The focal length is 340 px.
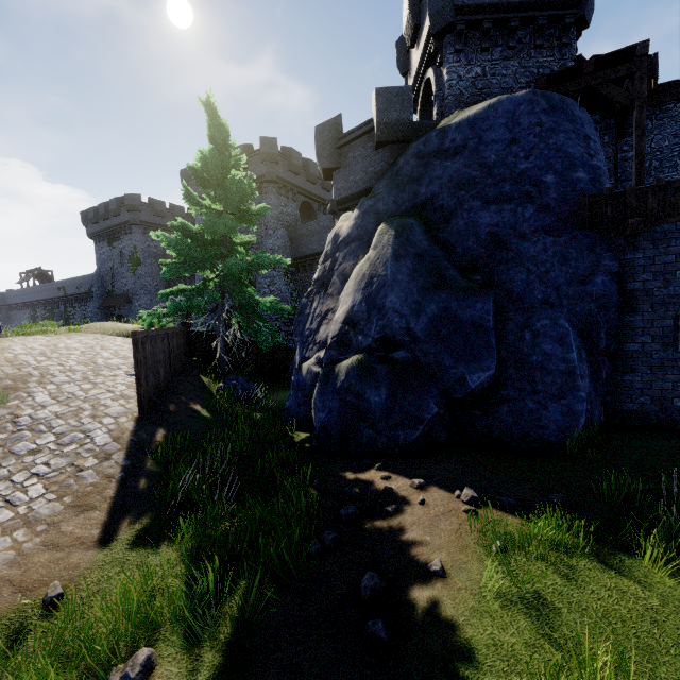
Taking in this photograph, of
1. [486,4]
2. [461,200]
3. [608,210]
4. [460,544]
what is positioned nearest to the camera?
[460,544]

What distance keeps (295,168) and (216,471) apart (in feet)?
93.0

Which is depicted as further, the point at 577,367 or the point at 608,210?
the point at 608,210

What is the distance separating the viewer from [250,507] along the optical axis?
550cm

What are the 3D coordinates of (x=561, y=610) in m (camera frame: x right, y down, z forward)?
(2.23, 2.72, 3.42)

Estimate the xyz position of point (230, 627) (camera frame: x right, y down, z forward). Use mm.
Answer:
(-1175, 3071, 3633)

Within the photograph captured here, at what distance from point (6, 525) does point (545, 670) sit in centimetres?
661

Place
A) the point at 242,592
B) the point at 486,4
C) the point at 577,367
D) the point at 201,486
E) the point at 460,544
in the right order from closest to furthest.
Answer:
the point at 242,592 → the point at 460,544 → the point at 201,486 → the point at 577,367 → the point at 486,4

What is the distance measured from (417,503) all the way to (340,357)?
4.36 meters

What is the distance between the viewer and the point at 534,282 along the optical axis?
8.40 m

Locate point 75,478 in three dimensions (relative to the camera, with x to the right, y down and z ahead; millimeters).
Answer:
(-4499, 2362, 5793)

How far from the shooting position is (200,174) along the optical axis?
13008 millimetres

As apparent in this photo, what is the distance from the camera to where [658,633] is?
3.13 m

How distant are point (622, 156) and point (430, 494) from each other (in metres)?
15.9

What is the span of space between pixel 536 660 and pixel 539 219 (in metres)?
9.05

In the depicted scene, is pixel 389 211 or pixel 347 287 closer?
pixel 347 287

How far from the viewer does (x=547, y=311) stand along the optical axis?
26.8 feet

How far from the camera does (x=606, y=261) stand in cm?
835

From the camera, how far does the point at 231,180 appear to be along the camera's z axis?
39.4 ft

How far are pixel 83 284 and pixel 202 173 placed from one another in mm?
50187

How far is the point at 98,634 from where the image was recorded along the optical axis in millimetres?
3322

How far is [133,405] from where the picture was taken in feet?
27.1

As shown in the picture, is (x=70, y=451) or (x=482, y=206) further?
(x=482, y=206)
